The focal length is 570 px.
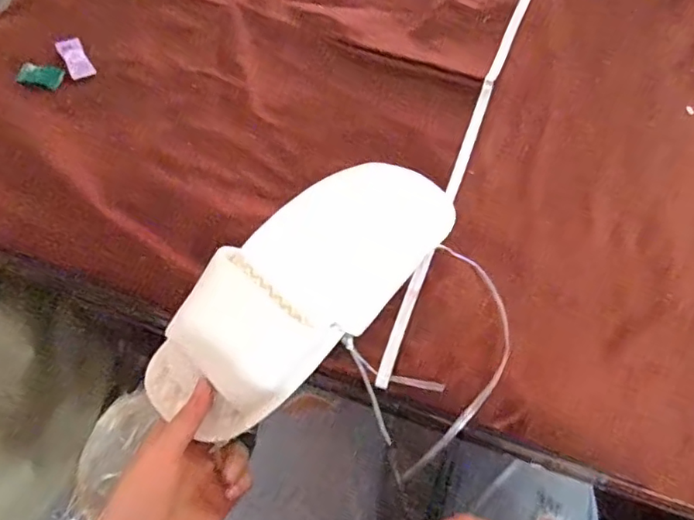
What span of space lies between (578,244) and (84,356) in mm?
658

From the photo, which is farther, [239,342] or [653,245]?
[653,245]

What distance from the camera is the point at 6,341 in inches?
27.78

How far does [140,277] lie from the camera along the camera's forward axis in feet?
2.590

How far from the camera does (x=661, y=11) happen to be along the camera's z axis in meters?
0.543

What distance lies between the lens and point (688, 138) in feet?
1.580

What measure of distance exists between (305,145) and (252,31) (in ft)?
0.438

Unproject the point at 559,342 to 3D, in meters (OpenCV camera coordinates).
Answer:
(0.154, 0.060, 0.411)

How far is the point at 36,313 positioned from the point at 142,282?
0.452 ft

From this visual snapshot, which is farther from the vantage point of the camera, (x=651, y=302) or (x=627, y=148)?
(x=627, y=148)

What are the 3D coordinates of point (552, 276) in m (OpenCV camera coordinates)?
(0.159, 0.013, 0.440)

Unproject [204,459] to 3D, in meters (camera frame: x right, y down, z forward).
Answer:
(-0.097, 0.137, 0.390)

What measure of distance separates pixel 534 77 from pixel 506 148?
83mm

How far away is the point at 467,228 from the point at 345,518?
336mm

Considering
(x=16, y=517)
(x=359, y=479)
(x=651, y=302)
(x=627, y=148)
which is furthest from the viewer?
(x=16, y=517)

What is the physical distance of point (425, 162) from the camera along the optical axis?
0.483 m

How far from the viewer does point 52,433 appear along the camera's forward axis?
790 millimetres

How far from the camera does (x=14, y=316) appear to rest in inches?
27.69

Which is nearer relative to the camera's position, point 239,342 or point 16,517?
point 239,342

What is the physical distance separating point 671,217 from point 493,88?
185mm

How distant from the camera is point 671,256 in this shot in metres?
0.437

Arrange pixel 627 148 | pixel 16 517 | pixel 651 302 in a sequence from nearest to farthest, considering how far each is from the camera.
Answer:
pixel 651 302
pixel 627 148
pixel 16 517

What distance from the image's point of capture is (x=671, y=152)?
1.566ft
